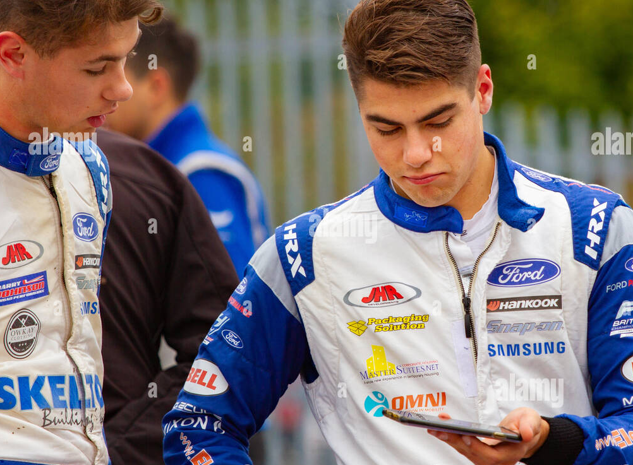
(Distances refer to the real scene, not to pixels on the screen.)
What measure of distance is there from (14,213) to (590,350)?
56.5 inches

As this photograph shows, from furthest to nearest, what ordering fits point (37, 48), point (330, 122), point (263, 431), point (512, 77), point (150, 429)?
point (512, 77) → point (330, 122) → point (263, 431) → point (150, 429) → point (37, 48)

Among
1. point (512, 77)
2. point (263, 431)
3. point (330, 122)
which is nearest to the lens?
point (263, 431)

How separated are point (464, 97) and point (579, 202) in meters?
0.40

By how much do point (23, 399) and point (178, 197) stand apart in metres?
1.05

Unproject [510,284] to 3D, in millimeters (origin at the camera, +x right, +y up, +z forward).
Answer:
(480, -128, 2411)

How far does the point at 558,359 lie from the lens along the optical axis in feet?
7.78

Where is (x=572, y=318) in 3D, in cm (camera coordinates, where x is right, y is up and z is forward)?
(63, -21, 239)

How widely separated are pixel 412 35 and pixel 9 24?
969 mm

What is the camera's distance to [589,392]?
8.00 ft

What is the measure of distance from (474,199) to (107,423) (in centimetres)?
132

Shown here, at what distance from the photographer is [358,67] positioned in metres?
2.50

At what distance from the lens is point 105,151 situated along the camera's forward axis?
125 inches

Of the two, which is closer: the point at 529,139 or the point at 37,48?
the point at 37,48

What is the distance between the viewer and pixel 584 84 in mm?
13061

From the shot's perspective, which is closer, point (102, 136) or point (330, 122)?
point (102, 136)

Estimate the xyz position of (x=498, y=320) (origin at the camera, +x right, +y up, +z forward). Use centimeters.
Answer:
(45, -22, 240)

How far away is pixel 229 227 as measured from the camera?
12.9 ft

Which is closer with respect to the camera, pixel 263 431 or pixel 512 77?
pixel 263 431

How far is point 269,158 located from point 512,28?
21.6ft

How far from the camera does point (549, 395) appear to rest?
238 cm

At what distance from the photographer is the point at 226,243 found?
3.90 m

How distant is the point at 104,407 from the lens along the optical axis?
284cm
